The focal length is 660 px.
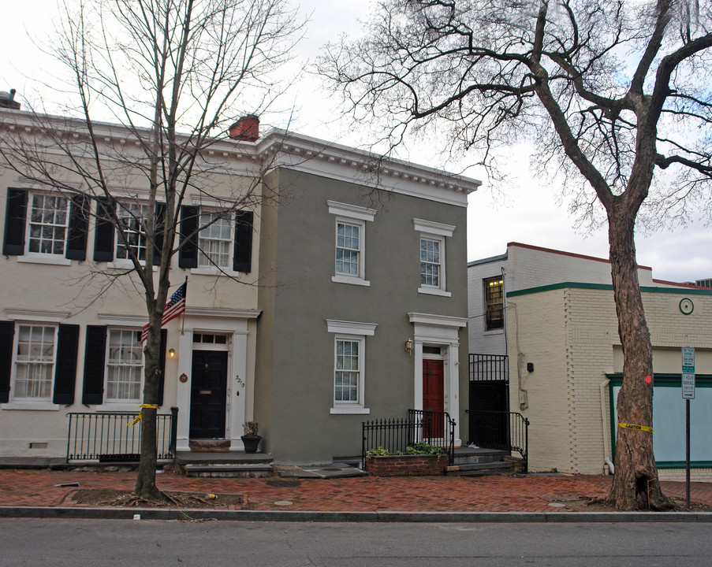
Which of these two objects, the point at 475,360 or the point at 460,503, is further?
the point at 475,360

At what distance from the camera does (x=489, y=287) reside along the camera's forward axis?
22484mm

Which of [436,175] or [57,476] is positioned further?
[436,175]

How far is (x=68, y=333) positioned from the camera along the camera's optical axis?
1480 centimetres

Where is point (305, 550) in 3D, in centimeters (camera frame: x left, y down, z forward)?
(59, 311, 772)

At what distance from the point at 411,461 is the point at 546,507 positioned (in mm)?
4147

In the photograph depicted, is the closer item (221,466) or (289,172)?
(221,466)

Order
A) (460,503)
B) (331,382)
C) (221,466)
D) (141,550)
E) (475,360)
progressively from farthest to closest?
(475,360)
(331,382)
(221,466)
(460,503)
(141,550)

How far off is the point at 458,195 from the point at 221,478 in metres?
10.4

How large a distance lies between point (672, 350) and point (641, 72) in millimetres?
7954

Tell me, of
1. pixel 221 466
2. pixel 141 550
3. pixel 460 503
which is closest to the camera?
pixel 141 550

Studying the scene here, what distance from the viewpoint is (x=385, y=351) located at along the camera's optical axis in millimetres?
17078

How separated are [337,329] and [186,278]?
3.81 meters

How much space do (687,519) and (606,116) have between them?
8.79 metres

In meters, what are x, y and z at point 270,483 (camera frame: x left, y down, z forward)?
(1.67, 3.93, 13.01)

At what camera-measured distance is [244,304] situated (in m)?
16.2

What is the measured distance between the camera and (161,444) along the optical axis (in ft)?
49.4

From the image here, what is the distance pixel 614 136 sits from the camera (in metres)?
15.8

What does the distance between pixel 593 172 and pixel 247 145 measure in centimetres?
820

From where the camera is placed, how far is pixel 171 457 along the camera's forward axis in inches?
571

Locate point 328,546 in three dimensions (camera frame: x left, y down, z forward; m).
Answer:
(0.33, 3.17, 7.98)

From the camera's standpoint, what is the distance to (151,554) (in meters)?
7.19

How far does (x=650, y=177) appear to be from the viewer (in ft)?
40.9
